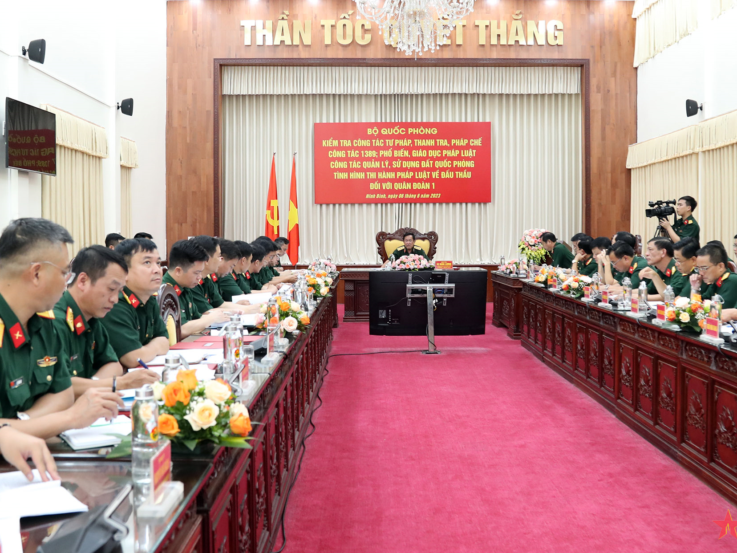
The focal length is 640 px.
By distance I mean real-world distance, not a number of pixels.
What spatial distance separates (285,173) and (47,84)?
15.8 feet

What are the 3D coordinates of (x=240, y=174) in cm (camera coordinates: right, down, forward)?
(-206, -165, 1041)

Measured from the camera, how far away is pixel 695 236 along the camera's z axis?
21.0ft

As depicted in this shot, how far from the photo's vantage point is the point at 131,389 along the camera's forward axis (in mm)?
1871

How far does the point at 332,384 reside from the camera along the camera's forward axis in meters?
5.18

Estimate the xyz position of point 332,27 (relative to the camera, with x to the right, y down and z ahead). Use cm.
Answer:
(-54, -375, 967)

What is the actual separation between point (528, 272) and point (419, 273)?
5.38ft

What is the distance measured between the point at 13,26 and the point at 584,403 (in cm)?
528

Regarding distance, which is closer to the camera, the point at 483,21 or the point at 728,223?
the point at 728,223

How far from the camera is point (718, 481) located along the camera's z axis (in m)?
2.80

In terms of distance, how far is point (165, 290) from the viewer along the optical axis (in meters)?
3.13

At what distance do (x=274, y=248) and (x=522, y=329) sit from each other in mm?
2873

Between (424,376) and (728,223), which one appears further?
(728,223)

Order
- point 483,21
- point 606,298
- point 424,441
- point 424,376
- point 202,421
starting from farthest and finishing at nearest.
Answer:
point 483,21
point 424,376
point 606,298
point 424,441
point 202,421

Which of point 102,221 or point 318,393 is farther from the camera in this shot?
point 102,221

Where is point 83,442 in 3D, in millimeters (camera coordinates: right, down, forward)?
(-635, 371, 1447)

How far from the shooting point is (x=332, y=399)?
467 cm

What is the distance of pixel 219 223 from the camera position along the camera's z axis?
10.0 meters

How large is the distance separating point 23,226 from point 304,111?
915cm

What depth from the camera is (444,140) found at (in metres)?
10.3

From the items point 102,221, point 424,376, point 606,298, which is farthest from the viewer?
point 102,221

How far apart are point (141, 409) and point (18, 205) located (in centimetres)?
478

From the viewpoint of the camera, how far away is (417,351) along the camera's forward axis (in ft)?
21.6
